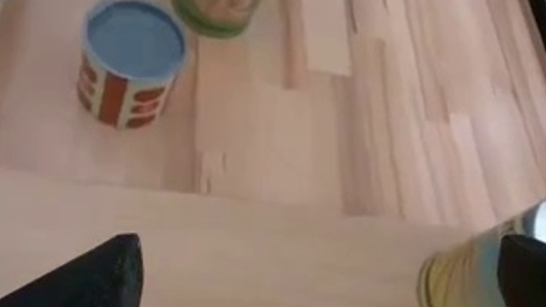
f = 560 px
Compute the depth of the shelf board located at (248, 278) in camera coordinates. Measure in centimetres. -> It's 31 centimetres away.
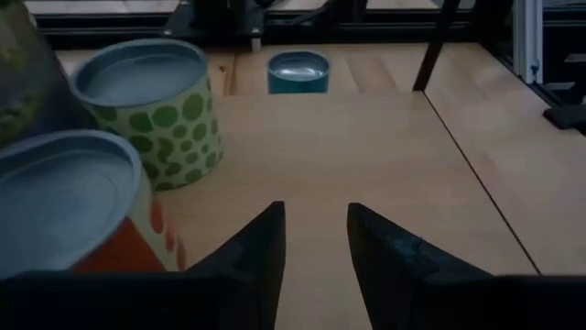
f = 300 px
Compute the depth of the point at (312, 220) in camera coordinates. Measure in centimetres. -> It's 15 centimetres away.
